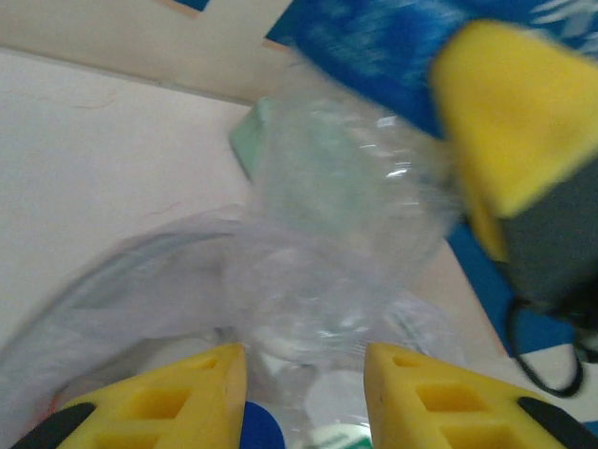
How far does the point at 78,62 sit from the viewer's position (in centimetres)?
53.7

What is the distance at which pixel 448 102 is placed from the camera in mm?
83

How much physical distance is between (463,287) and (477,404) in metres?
0.73

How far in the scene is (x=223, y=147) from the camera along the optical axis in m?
0.63

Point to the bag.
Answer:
(128, 290)

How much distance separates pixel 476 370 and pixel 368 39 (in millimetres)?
796

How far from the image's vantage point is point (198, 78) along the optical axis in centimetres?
66.8

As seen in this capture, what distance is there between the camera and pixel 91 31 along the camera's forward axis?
19.94 inches

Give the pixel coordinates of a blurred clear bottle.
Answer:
[346, 233]

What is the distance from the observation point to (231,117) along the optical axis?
688 millimetres

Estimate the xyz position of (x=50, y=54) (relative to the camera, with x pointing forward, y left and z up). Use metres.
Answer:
(0.510, 0.344, 0.235)

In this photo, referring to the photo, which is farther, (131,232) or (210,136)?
(210,136)

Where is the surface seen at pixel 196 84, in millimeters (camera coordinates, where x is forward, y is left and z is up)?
(681, 189, 256)

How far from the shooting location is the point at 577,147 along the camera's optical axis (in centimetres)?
7.3

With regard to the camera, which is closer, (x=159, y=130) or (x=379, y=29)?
(x=379, y=29)

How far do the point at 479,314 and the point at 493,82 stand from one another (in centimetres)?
73.8

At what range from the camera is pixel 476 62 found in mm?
79

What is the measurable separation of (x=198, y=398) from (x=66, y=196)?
434 millimetres

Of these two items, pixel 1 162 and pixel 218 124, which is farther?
pixel 218 124
